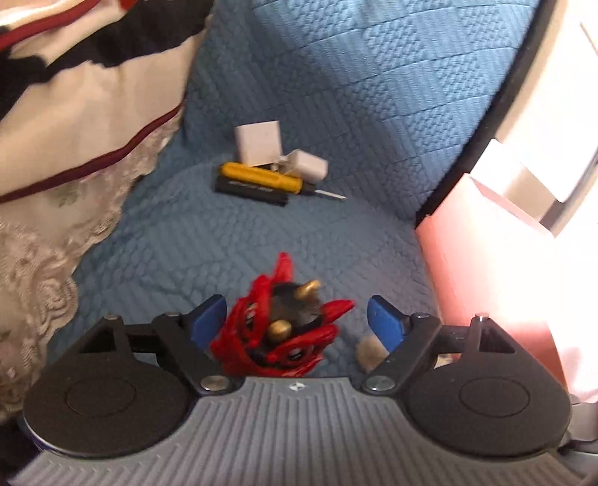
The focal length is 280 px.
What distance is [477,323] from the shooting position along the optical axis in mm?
83

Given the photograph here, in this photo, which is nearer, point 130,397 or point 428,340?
point 130,397

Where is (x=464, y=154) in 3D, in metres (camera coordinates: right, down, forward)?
(0.224, -0.108, 0.317)

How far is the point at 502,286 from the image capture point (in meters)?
0.22

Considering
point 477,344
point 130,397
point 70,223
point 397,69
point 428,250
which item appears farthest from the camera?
point 428,250

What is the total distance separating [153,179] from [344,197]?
0.23 meters

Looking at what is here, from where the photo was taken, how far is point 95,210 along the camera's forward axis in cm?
17.9

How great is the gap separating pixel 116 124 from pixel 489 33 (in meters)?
0.40

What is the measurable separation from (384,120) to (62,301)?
0.37 metres

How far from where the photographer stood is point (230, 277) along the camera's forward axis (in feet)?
0.75

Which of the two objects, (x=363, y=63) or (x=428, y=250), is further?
(x=428, y=250)

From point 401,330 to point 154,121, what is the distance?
0.875 feet

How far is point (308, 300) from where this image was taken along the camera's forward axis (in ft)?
0.40

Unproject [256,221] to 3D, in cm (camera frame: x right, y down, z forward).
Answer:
(-4.3, -1.4, 28.4)

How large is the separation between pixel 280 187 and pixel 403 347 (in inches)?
10.62

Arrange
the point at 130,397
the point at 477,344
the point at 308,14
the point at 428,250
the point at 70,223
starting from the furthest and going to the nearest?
the point at 428,250
the point at 308,14
the point at 70,223
the point at 477,344
the point at 130,397

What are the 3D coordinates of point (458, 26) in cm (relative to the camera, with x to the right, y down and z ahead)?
(18.7, -24.3, 21.6)

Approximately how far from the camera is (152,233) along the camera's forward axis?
0.725ft

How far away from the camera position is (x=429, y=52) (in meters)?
0.25

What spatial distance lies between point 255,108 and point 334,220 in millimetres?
166

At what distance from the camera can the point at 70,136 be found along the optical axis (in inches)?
4.48

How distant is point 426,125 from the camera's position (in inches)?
11.98

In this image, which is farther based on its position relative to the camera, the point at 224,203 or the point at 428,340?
the point at 224,203
